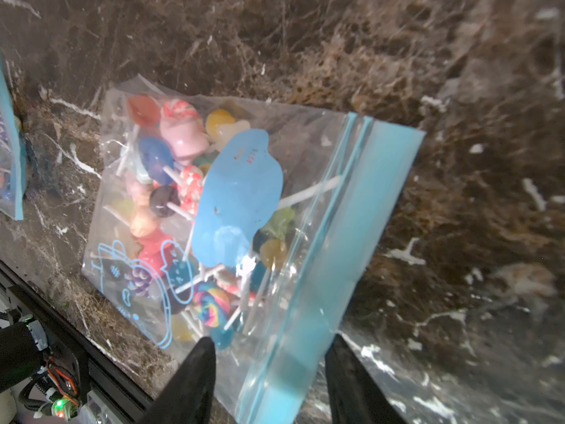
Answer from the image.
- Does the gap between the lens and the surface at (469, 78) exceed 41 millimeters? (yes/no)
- yes
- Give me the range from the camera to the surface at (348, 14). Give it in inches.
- 3.7 inches
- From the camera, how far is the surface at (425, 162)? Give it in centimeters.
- 9.1 centimeters
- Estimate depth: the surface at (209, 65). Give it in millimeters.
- 124 millimeters
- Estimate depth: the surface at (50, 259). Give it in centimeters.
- 26.0 centimeters
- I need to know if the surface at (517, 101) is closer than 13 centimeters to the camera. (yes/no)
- yes
